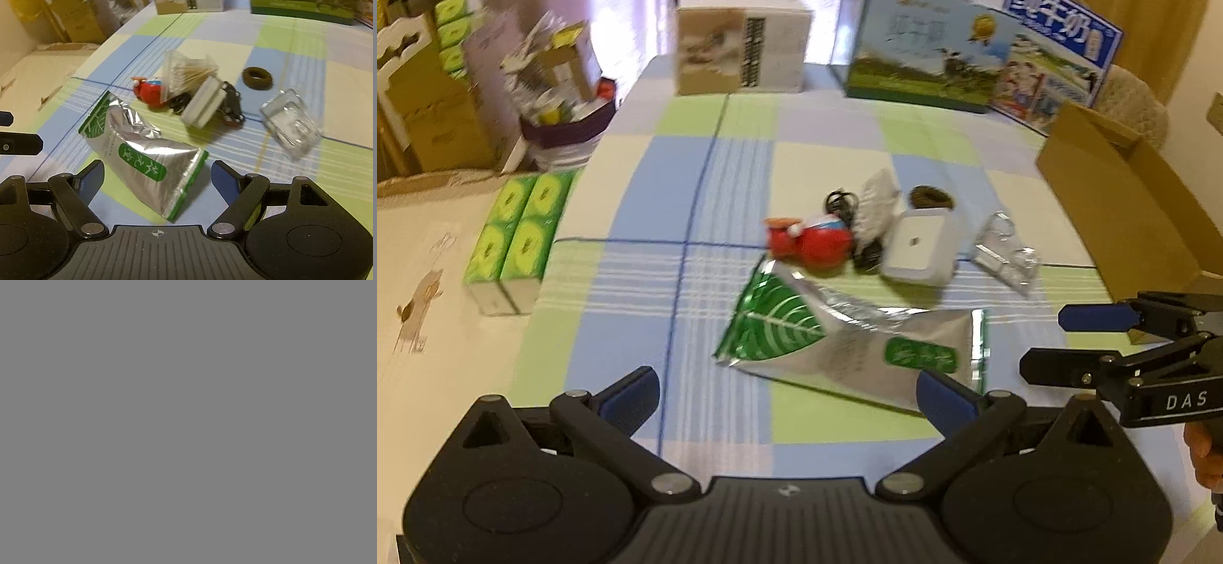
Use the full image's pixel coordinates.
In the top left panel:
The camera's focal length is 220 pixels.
Prompt: Any idea how wide the white box at (204, 102) is?
A: 3.2 cm
B: 6.2 cm
C: 1.6 cm
D: 11.9 cm
Response: A

Prompt: depth check: the red toy at (151, 92) vs the white box at (204, 102), which is farther
A: the white box
B: the red toy
Response: B

Prompt: Along whichever side is longest, how long is the white box at (204, 102)?
A: 6.6 cm
B: 4.3 cm
Response: A

